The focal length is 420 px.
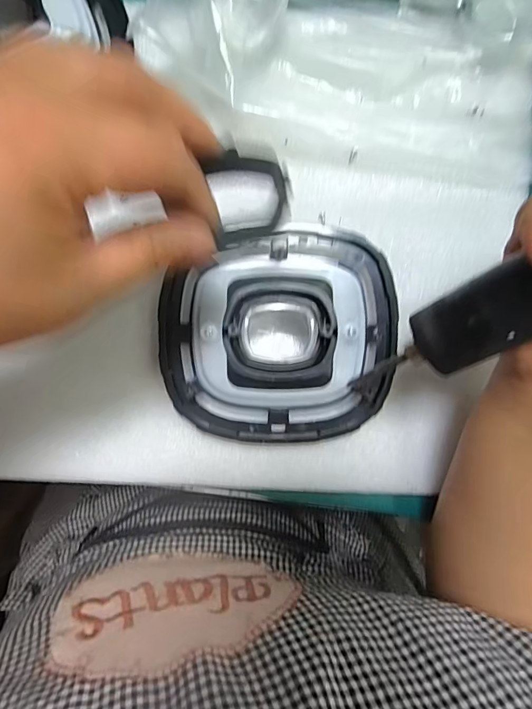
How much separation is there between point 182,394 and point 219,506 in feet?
0.48

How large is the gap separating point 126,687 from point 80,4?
1.151 feet

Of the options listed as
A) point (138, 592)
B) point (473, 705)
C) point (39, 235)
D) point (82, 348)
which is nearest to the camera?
point (39, 235)

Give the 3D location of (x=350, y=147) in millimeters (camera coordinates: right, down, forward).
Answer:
(54, -131, 267)

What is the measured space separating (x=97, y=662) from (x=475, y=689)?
0.15 m

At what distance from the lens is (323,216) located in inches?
10.59

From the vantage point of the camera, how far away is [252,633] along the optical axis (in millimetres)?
189

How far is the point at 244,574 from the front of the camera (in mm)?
244

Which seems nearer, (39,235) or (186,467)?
(39,235)

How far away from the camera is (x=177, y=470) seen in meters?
0.27

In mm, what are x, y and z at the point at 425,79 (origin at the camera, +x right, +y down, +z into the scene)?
(103, -177, 271)

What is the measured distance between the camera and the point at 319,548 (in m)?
0.33

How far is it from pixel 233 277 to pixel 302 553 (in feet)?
0.66

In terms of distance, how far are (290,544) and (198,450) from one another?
11.0 centimetres

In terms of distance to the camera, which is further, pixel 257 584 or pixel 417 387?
pixel 417 387

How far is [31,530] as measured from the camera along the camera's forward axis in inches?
18.74

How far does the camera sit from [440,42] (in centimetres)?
27.2

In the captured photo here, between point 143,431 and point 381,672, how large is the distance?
179 mm

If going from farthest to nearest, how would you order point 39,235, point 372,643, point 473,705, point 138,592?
point 138,592
point 372,643
point 473,705
point 39,235

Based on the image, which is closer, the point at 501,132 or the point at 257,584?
the point at 257,584

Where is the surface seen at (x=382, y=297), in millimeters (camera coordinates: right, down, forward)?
(71, -35, 257)

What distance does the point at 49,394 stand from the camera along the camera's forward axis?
0.866ft

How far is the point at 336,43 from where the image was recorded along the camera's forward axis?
27.5 cm
